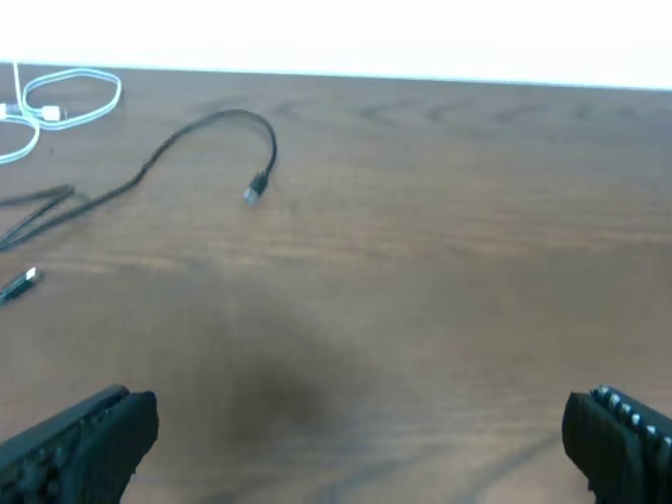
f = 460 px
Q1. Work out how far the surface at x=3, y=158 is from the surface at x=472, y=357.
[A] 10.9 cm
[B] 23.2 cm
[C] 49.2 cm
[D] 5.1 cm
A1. C

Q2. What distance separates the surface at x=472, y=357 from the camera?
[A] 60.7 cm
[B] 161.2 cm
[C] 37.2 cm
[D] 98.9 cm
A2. C

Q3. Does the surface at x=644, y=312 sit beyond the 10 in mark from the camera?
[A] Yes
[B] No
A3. A

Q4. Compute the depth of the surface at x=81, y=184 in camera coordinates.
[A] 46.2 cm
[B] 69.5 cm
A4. A

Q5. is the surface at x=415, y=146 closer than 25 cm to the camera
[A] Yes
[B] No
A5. B

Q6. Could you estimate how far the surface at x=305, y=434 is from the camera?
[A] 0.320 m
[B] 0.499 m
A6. A

